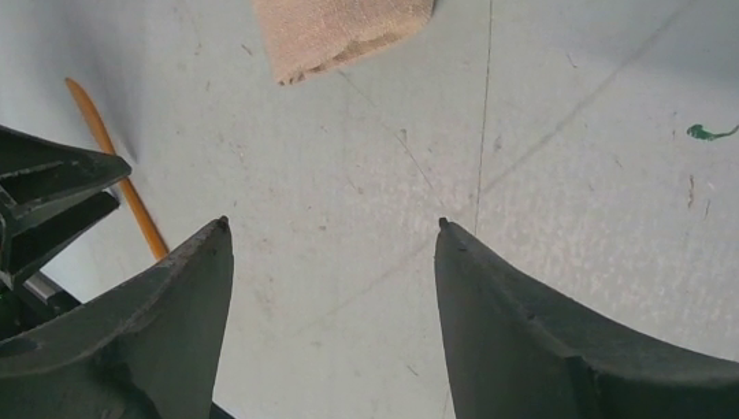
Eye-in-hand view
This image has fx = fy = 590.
Point <219, 201> has a depth from the camera of 319 mm.
Point <82, 225> has a depth from the camera of 365 mm.
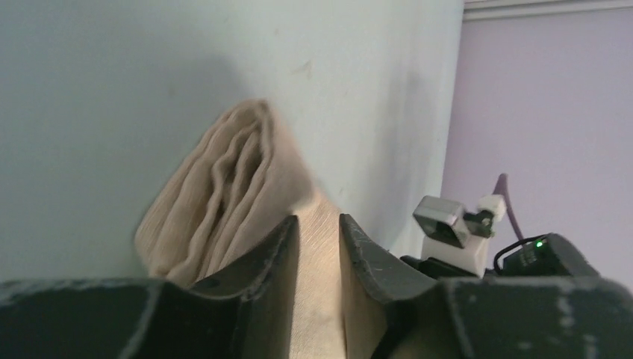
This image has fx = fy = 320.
Point <235, 284> has a depth from the camera of 74 mm.
Point <245, 159> has a depth from the camera of 113 mm.
